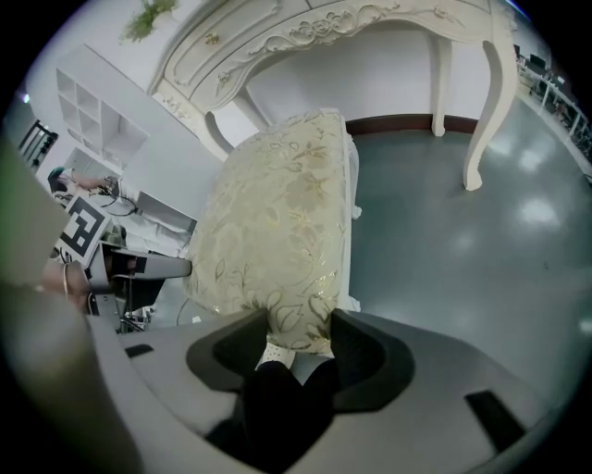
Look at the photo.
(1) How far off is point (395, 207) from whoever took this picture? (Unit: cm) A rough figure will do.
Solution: Approximately 50 centimeters.
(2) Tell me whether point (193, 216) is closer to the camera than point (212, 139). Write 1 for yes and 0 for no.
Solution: 0
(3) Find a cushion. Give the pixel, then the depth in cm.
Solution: (297, 329), 9 centimeters
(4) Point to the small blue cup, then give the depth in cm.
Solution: The camera can't see the small blue cup from here.
